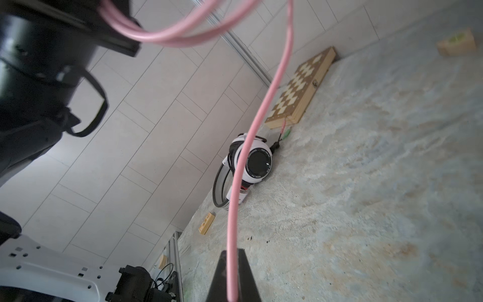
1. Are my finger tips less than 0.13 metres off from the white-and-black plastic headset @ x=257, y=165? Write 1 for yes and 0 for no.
0
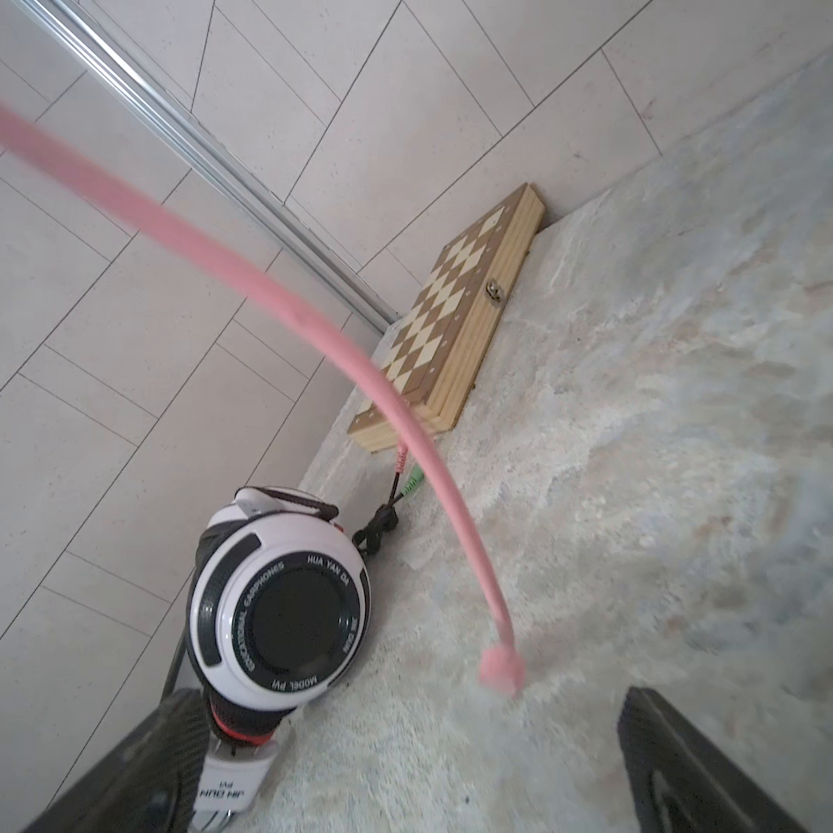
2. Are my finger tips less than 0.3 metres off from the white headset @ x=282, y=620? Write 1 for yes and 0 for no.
1
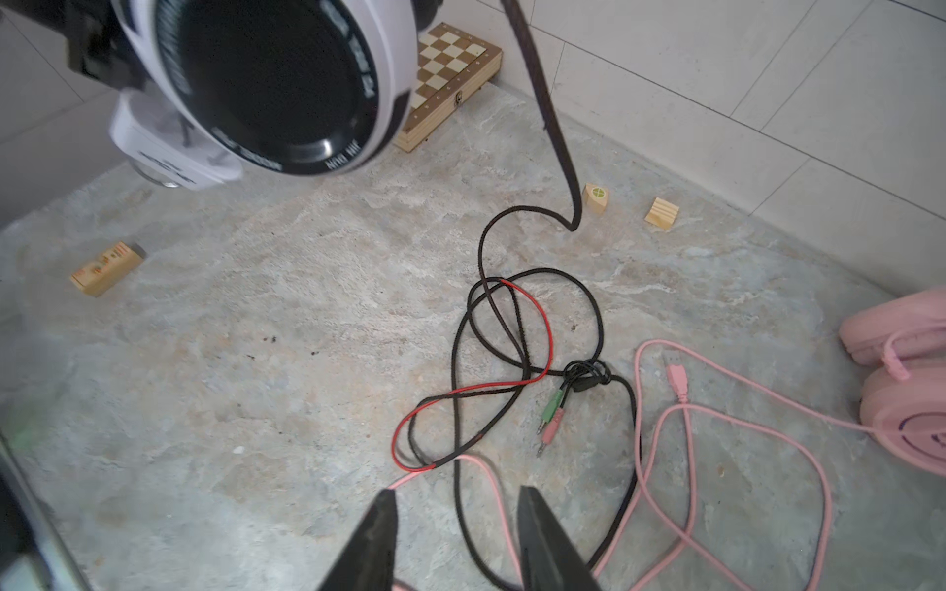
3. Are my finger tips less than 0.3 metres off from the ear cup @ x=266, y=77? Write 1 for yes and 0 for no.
1
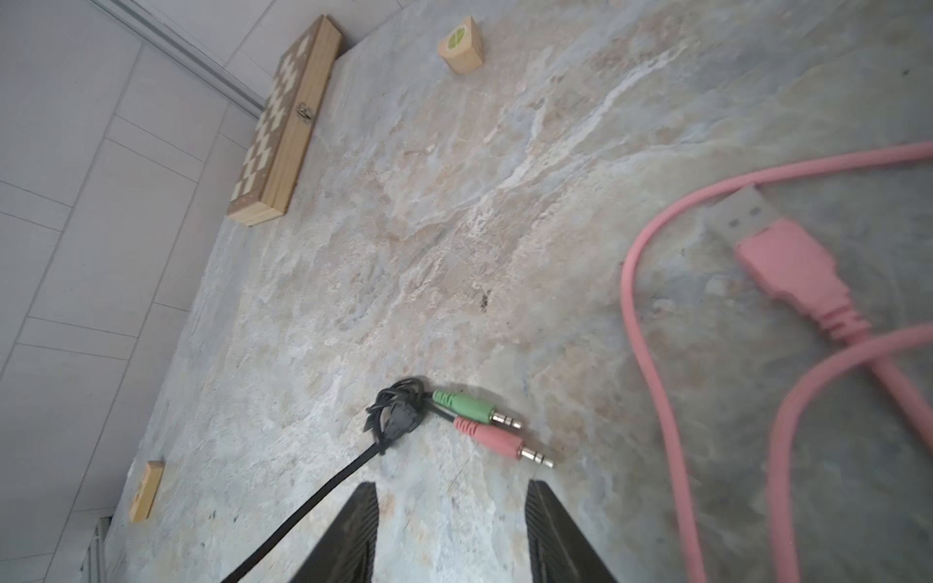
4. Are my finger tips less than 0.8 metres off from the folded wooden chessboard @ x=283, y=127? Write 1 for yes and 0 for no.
1
